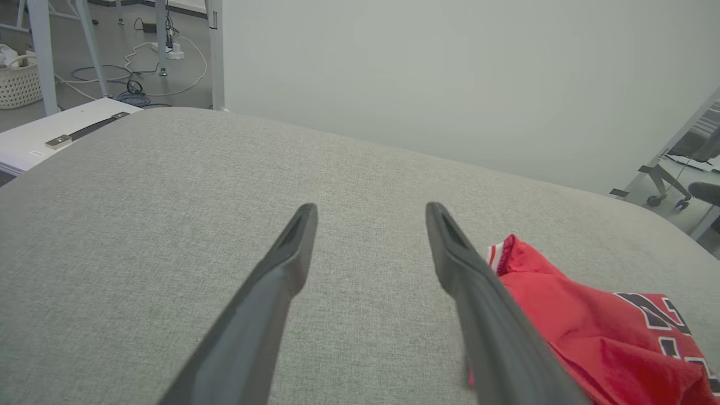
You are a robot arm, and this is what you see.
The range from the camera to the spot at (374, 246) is 0.271 m.
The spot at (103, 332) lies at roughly 0.168 m from the camera.
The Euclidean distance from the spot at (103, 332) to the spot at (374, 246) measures 0.211 m.
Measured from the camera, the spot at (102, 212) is 0.236 m away.
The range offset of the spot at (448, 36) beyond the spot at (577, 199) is 0.088 m.
